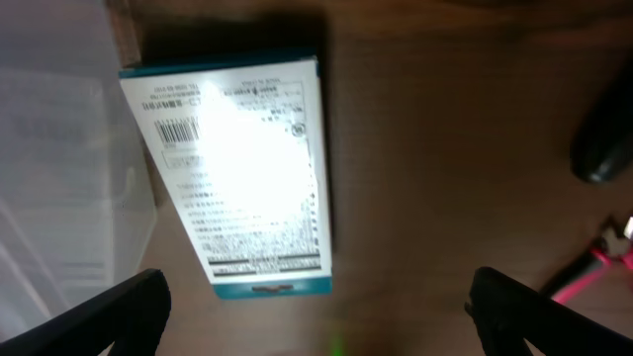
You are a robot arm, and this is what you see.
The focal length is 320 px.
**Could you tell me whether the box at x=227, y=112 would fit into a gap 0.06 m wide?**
no

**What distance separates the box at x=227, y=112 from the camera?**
12.8 cm

